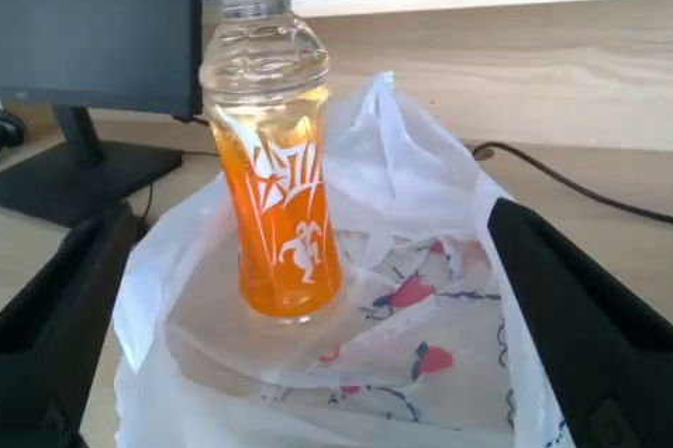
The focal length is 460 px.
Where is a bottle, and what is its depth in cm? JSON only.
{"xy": [265, 65], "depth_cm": 20.4}
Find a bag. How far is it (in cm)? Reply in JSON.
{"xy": [406, 382], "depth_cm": 24.7}
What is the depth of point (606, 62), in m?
0.436
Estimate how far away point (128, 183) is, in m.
0.501
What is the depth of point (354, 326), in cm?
28.0
